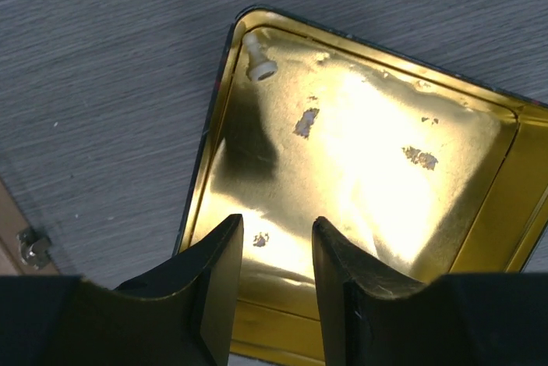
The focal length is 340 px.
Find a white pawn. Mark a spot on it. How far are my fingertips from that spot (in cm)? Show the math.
Where the fingertips would meet: pixel (275, 223), depth ≈ 14.9 cm
White pawn: pixel (262, 69), depth ≈ 18.4 cm
Forward = object depth - fingertip depth = 18.4 - 14.9 = 3.5 cm
Right of the fingertips ≈ -0.8 cm
Down from the fingertips ≈ -8.0 cm
Distance = √(forward² + right² + down²) = √(3.5² + (-0.8)² + (-8.0)²) = 8.8 cm
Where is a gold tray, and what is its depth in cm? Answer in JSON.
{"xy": [433, 161], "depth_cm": 20.3}
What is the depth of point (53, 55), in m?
0.187
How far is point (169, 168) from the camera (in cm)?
20.5
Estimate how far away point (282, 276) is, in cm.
22.1
